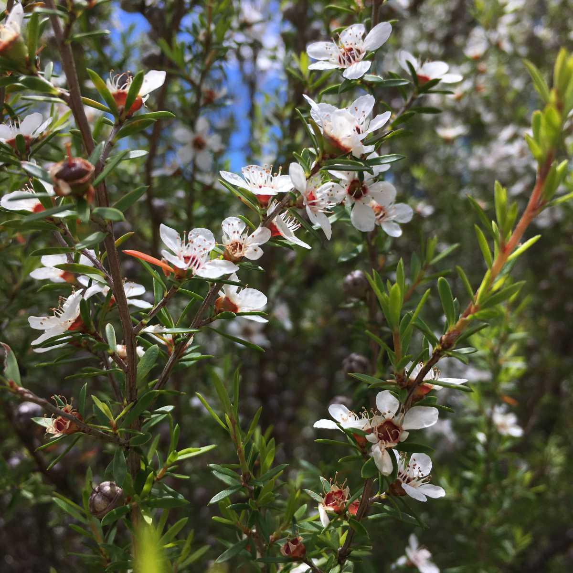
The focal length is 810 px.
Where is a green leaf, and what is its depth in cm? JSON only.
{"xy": [447, 300], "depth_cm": 13.7}
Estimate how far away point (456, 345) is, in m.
0.138
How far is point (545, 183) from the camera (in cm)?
12.9
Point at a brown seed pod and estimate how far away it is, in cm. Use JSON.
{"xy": [105, 498], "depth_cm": 15.4}
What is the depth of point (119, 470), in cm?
14.3
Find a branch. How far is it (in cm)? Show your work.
Location: (65, 415)
Endpoints: (9, 386), (126, 447)
Apparent size = sqrt((126 - 9)^2 + (447 - 386)^2) = 132 px
Actual size: about 2.2 cm
Distance from the camera = focal length * actual size / apparent size = 810 * 2.2 / 132 = 13.5 cm
